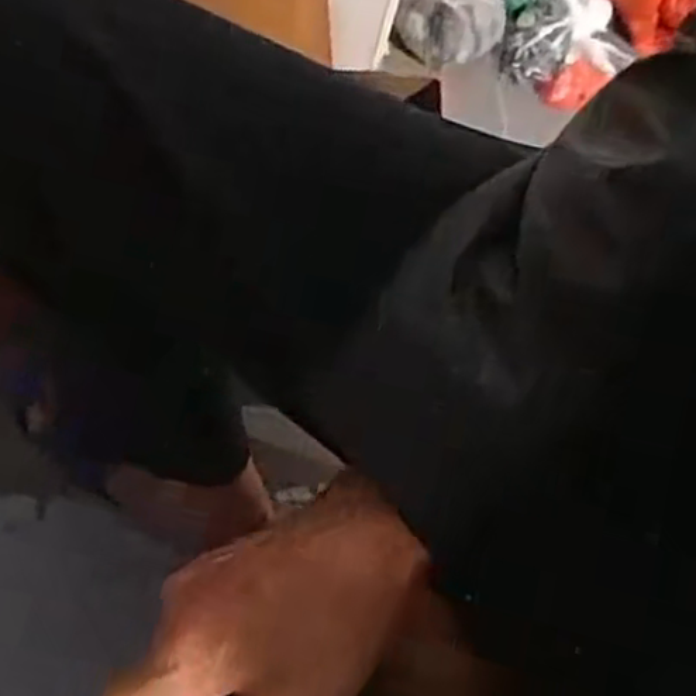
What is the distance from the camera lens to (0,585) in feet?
2.486

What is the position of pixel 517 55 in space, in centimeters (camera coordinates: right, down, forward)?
(18.0, -31.7, 96.6)

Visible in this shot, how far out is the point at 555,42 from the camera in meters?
0.955

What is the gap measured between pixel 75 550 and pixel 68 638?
0.078m

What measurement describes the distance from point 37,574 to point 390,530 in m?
0.563

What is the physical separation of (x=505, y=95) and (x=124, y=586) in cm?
64.6

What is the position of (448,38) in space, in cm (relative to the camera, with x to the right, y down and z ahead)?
(10.3, -32.6, 93.2)

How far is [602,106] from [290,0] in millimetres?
471

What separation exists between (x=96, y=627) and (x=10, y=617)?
7.6cm

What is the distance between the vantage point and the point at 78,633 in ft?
2.509

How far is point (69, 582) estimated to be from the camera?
781 millimetres

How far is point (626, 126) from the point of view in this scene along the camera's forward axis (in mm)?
343

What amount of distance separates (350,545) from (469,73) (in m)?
0.844

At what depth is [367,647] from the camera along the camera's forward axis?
0.311 metres

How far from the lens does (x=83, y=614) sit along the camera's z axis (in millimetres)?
773

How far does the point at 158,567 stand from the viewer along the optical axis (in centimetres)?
81.1

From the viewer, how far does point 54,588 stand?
0.773m

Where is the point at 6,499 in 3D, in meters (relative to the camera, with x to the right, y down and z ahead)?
(-0.318, 0.141, 0.789)
